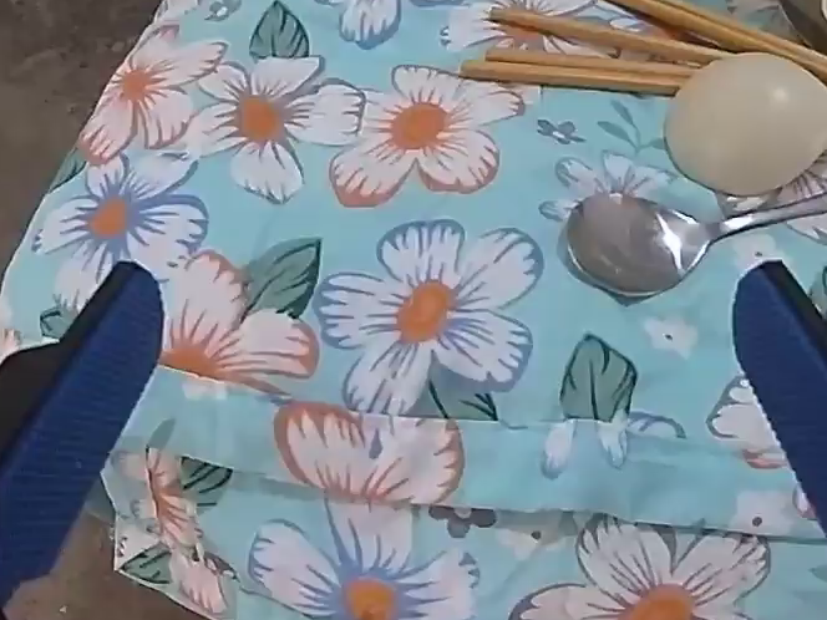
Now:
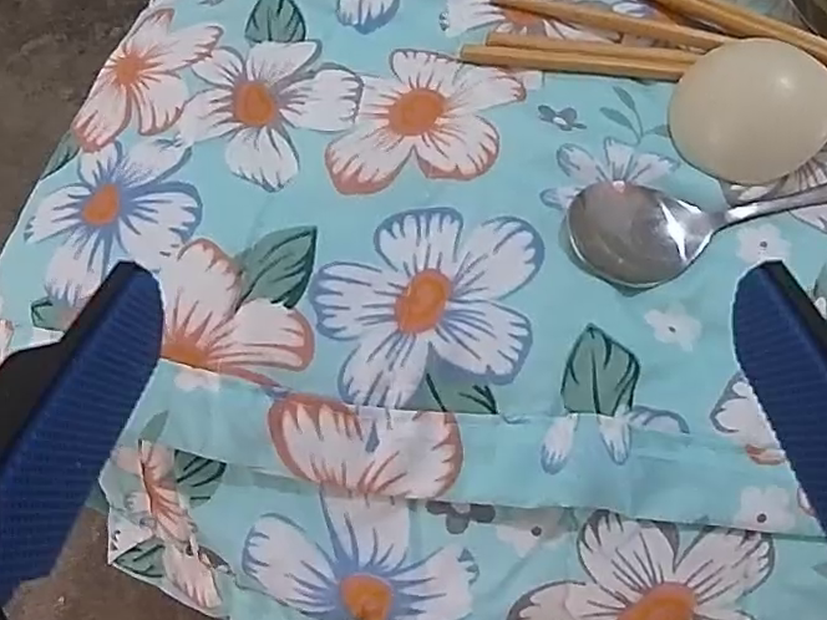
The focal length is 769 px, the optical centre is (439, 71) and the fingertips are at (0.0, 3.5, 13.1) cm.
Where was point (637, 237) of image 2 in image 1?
[635, 247]
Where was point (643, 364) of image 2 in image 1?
[640, 371]
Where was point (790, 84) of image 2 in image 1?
[785, 96]
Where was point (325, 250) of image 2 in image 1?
[330, 261]
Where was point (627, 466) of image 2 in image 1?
[625, 470]
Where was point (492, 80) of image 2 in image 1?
[492, 95]
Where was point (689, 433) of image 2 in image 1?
[686, 438]
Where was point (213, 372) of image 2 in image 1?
[219, 381]
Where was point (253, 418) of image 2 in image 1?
[259, 425]
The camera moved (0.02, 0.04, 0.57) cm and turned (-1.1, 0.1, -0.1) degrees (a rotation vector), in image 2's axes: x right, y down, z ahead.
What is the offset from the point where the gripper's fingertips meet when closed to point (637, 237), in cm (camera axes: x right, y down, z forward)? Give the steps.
In image 1: (635, 247)
Lens distortion: small
With the camera's turn undone = (635, 247) rotated by (1.1, -0.1, 0.1) degrees = (632, 232)
Parallax in x = 632 - 637 = -5 px, too small to triangulate
Depth by eye ≈ 22.2 cm
Right of the camera ≈ 6.0 cm
Down from the camera ≈ 5.0 cm
Offset = (right, down, depth) - fingertips = (6.0, 5.0, 22.2) - (0.0, 3.5, 13.1) = (6.0, 1.5, 9.1) cm
Is that point where the fingertips would close? no
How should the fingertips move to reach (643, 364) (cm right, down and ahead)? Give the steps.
In image 1: (640, 371)
Lens distortion: too large to triangulate
Depth by eye ≈ 19.5 cm
Right of the camera ≈ 5.6 cm
Down from the camera ≈ 8.0 cm
Offset = (right, down, depth) - fingertips = (5.6, 8.0, 19.5) - (0.0, 3.5, 13.1) = (5.6, 4.5, 6.4) cm
Is that point where the fingertips would close? no
